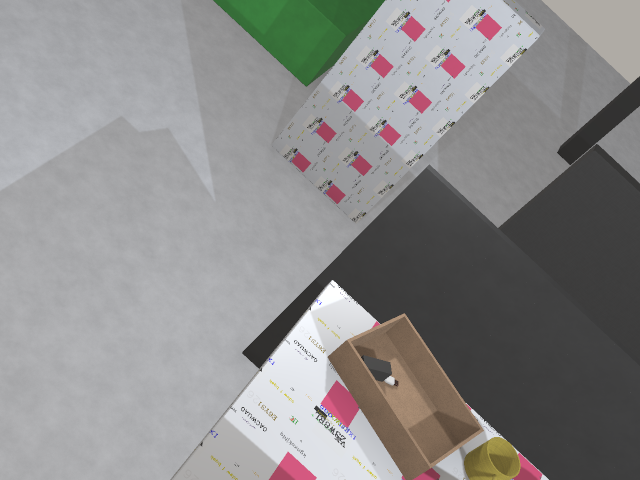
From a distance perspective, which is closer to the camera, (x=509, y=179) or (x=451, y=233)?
(x=451, y=233)

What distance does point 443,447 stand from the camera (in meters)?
1.842

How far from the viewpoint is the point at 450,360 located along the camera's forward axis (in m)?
2.313

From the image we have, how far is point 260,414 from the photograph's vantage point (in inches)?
64.39

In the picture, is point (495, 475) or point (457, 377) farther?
point (457, 377)

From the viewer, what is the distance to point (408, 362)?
1.923 metres

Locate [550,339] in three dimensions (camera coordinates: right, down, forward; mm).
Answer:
(569, 246, 2142)

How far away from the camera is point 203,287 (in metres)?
2.722

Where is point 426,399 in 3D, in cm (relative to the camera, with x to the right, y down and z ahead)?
(23.3, 34.9, 189.7)

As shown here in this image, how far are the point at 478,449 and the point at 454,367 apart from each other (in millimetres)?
496

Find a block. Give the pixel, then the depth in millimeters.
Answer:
(378,367), 1821 millimeters

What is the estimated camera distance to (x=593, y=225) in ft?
9.731

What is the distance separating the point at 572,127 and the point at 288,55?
6.515 feet

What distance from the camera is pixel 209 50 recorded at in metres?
3.439

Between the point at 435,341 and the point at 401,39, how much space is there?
1.087m

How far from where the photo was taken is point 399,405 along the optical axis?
1.842 metres

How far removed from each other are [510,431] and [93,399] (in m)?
1.119
